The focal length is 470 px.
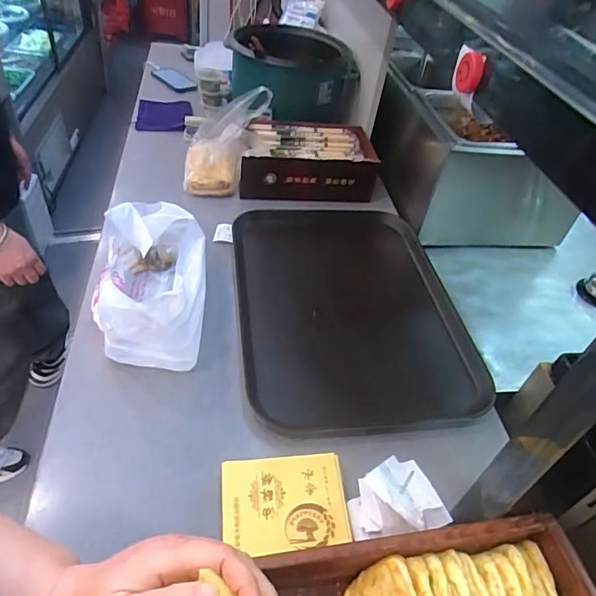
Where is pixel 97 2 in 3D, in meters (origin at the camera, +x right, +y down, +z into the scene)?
(-0.885, -1.301, 2.068)

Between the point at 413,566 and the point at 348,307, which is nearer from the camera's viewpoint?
the point at 413,566

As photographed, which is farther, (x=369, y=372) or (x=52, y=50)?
(x=52, y=50)

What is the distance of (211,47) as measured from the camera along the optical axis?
138.0cm

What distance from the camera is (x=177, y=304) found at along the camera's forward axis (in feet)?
1.867

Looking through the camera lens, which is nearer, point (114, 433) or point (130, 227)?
point (114, 433)

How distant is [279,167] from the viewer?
90.5 cm

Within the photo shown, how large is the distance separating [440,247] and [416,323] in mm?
282

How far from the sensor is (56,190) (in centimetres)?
199.6

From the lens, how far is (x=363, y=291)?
78.0 cm

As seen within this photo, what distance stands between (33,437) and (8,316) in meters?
0.493

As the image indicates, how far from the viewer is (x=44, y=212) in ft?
5.883

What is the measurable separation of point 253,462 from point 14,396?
78.0 cm

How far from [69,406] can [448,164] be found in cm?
73.1

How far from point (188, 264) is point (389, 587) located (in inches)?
17.49

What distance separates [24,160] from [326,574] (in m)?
1.052

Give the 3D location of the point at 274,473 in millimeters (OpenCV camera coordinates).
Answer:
(-27, 201, 537)

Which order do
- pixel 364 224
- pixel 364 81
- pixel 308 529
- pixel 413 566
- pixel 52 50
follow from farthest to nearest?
1. pixel 52 50
2. pixel 364 81
3. pixel 364 224
4. pixel 308 529
5. pixel 413 566

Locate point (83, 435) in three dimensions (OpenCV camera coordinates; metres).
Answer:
(-0.268, 0.171, 0.585)

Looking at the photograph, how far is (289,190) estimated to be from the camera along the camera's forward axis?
960mm

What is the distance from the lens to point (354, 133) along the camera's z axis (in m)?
1.051

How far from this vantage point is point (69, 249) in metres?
1.876

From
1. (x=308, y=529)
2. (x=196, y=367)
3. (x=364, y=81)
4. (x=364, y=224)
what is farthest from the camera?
(x=364, y=81)
